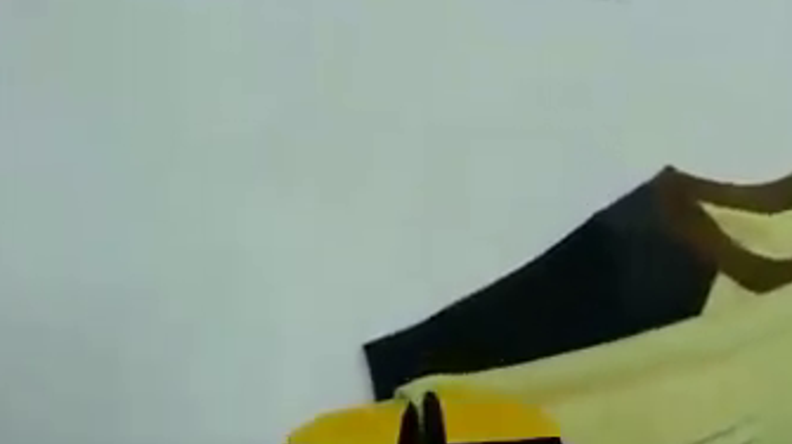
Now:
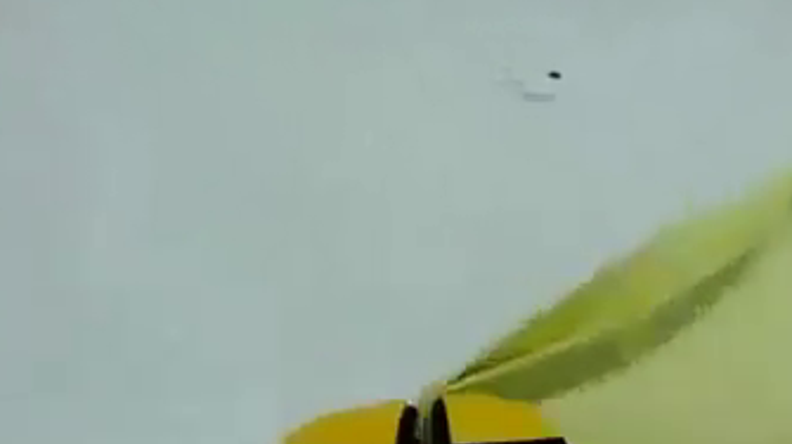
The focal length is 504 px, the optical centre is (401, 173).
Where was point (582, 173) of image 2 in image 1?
[637, 79]
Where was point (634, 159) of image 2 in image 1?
[690, 78]
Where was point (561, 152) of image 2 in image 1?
[620, 57]
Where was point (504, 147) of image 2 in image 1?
[566, 43]
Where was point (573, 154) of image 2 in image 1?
[631, 61]
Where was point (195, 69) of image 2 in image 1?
out of view
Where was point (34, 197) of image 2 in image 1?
[116, 44]
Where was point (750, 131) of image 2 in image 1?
out of view
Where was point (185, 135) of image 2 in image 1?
out of view
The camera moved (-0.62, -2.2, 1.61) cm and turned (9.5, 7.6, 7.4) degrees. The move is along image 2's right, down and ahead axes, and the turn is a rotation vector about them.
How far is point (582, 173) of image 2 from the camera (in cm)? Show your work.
Same point in image 1: (637, 79)
Lens distortion: too large to triangulate
Estimated depth ≈ 25.2 cm
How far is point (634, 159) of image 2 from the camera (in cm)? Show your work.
Same point in image 1: (690, 78)
Lens distortion: too large to triangulate
Estimated depth ≈ 26.6 cm
